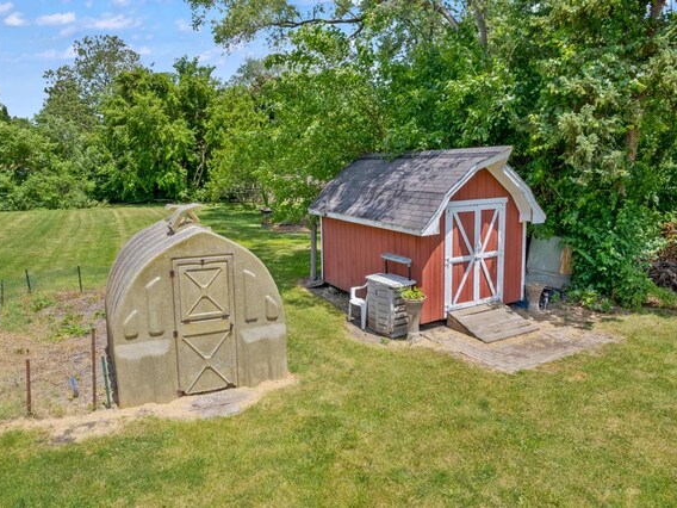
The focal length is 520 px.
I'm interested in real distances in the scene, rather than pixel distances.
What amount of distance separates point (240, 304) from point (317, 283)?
6.72 metres

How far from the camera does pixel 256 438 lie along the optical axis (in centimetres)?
652

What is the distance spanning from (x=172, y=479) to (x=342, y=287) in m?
7.94

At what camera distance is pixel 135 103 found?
35.8 m

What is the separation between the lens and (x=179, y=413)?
7.19 meters

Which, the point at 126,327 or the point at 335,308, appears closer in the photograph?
the point at 126,327

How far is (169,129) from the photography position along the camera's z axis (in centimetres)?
3422

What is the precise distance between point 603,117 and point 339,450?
8.83 meters

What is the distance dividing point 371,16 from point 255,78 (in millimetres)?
40637

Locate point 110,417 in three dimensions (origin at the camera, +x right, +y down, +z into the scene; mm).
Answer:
(-3016, 2168, 7035)

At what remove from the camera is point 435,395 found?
760 cm

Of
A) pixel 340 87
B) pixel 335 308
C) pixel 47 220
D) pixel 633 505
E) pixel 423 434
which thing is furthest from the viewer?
pixel 47 220

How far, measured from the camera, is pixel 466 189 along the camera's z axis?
34.2ft

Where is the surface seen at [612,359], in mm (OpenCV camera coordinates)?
(4620, 1781, 8725)

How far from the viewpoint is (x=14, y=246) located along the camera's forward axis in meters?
20.1

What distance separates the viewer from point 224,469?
5.88 metres

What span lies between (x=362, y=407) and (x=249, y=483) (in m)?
2.13

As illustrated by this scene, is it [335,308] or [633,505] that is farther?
[335,308]

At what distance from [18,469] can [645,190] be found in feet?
41.4

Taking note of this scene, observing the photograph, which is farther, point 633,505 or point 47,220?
point 47,220

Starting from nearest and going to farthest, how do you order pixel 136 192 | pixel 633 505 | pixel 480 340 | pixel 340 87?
pixel 633 505, pixel 480 340, pixel 340 87, pixel 136 192

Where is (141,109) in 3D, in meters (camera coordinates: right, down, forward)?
(-12.58, -9.25, 33.89)

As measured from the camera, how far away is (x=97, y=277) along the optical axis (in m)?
15.3
